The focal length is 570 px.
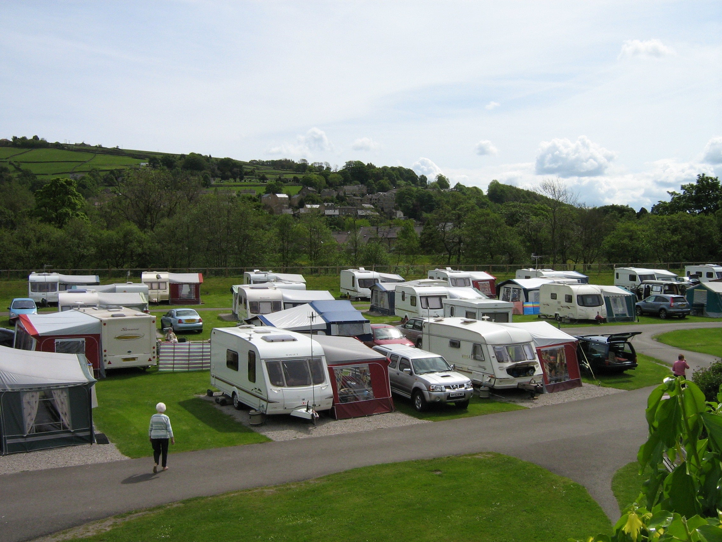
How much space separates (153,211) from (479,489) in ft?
214

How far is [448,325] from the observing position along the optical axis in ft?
70.5

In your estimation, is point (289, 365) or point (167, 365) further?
point (167, 365)

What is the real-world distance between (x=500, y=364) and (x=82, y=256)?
50905 mm

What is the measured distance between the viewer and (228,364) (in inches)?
715

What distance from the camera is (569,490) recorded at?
11742 millimetres

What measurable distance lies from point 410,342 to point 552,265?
4616cm

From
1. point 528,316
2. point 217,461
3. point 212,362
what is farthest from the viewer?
point 528,316

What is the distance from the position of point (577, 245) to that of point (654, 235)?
9.18 metres

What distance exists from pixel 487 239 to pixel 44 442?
58.1 m

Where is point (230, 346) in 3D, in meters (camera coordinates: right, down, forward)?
(-4.14, 2.39, 18.03)

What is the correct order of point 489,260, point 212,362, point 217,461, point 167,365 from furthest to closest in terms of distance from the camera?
point 489,260, point 167,365, point 212,362, point 217,461

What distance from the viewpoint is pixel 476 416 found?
17516mm

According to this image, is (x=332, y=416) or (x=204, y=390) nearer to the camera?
(x=332, y=416)

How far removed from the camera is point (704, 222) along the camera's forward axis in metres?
68.5

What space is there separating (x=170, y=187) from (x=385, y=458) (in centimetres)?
6603

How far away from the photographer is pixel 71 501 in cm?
1093

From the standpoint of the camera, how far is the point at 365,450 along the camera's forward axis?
14156mm

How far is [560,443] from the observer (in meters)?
14.9

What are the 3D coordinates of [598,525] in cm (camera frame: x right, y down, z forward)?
(427, 457, 1023)

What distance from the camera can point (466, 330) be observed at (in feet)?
67.2

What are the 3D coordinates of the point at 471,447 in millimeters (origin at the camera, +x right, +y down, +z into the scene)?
(2810, 4492, 14500)

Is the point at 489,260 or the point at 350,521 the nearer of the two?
the point at 350,521
